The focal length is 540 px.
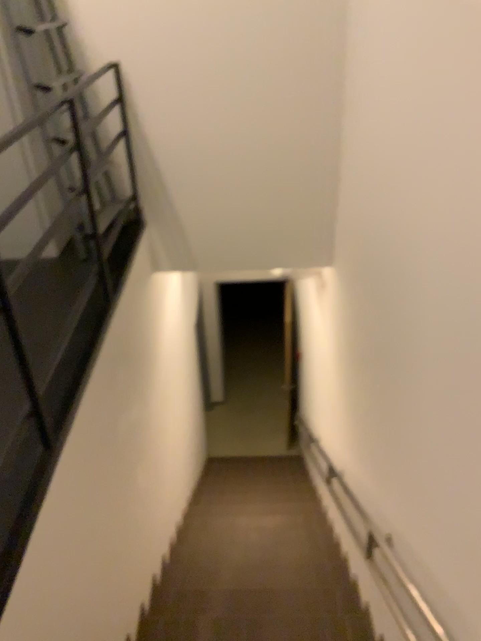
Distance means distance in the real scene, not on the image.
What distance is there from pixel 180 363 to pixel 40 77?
8.86ft

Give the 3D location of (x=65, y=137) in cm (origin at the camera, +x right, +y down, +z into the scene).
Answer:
(-78, -79, 244)

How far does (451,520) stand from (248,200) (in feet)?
7.63

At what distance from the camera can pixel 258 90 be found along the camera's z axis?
118 inches

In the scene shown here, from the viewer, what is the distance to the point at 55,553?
5.69ft

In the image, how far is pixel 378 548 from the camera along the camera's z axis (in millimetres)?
2314

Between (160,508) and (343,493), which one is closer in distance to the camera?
(343,493)

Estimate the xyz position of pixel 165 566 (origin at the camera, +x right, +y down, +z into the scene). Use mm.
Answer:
(-465, 1584, 3406)

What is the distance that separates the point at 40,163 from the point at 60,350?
3.20 feet

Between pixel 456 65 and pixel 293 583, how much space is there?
2852 millimetres

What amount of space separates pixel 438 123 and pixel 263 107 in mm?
1780

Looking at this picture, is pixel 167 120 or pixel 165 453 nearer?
pixel 167 120

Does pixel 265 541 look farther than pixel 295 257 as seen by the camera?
Yes

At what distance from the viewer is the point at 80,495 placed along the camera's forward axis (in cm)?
200

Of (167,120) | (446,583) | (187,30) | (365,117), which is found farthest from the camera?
(167,120)

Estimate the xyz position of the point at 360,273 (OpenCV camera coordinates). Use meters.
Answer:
(0.56, -0.19, 2.52)

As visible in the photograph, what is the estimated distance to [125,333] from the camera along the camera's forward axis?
2902mm

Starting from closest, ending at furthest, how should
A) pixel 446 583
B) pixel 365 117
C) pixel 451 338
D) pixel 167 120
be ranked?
pixel 451 338 → pixel 446 583 → pixel 365 117 → pixel 167 120

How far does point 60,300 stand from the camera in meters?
2.52

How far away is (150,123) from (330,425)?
223cm

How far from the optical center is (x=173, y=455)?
418cm

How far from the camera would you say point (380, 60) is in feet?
6.62

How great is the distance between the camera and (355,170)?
2510 millimetres
